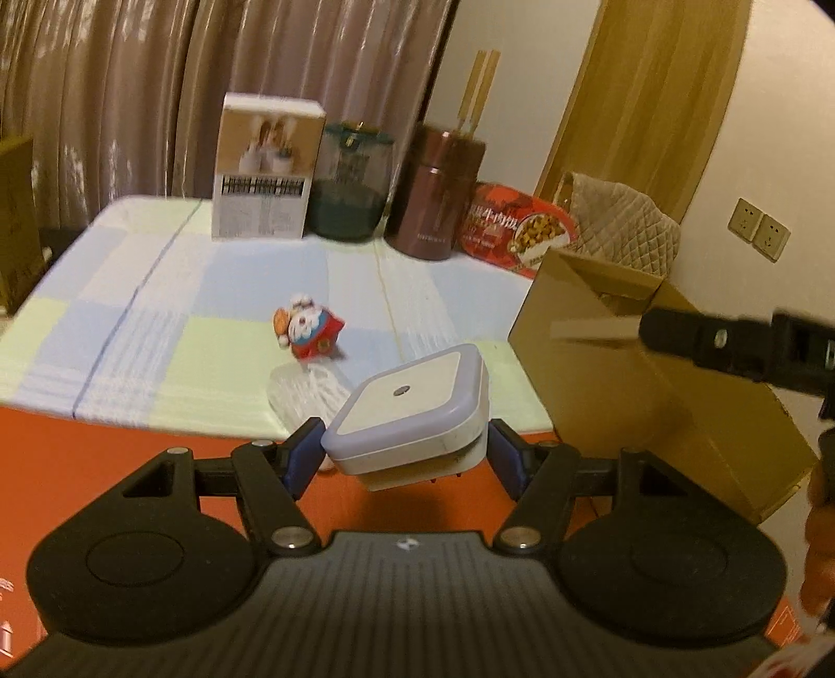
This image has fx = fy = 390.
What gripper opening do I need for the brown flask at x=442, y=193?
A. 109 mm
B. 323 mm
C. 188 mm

A

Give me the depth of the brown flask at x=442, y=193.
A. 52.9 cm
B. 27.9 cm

A

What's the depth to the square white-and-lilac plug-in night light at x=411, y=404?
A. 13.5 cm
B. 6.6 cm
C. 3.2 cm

A

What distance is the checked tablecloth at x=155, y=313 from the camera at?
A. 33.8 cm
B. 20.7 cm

A

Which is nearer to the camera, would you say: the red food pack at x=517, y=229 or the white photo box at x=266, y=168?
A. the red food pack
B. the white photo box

B

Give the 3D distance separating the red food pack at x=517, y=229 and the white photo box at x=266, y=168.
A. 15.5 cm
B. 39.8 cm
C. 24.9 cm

B

